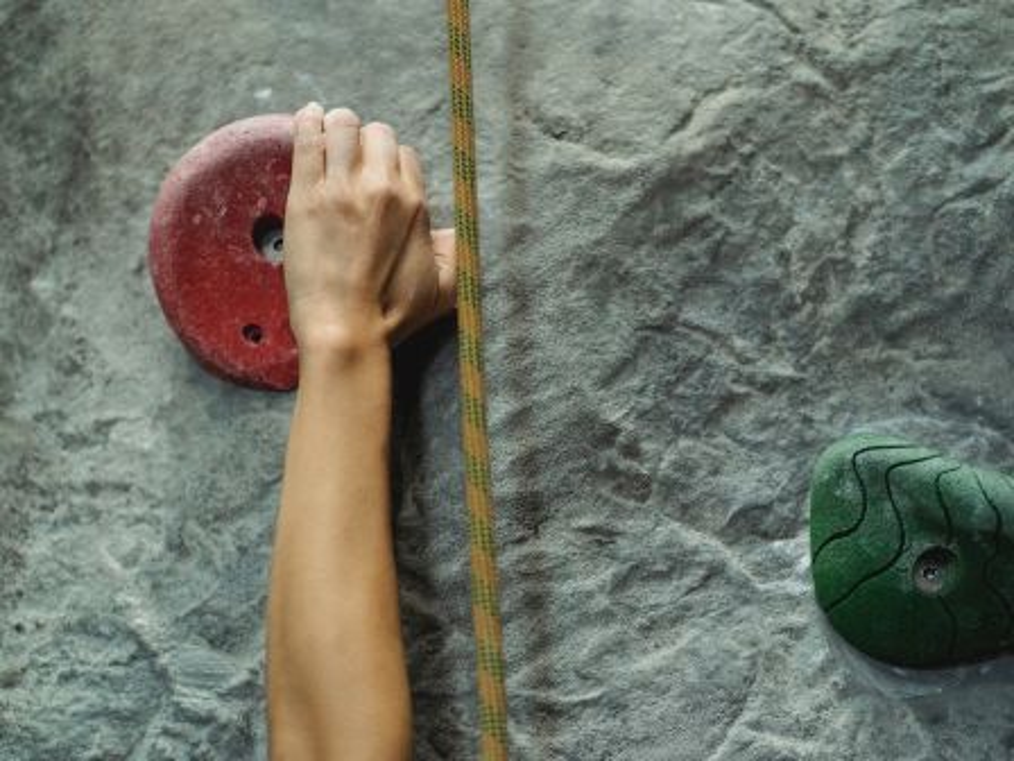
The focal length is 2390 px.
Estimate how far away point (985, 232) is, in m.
1.474
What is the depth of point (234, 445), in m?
1.471
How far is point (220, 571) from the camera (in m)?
1.458
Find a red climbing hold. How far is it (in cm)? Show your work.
Location: (229, 252)
Opposite edges: (227, 125), (231, 379)
Size in pixels = sqrt((231 - 227)**2 + (379 - 125)**2) = 254 px
Actual size ~ 15.5 cm
Distance from the camera = focal length * actual size / size in pixels = 2390 * 15.5 / 254 = 145.8 cm
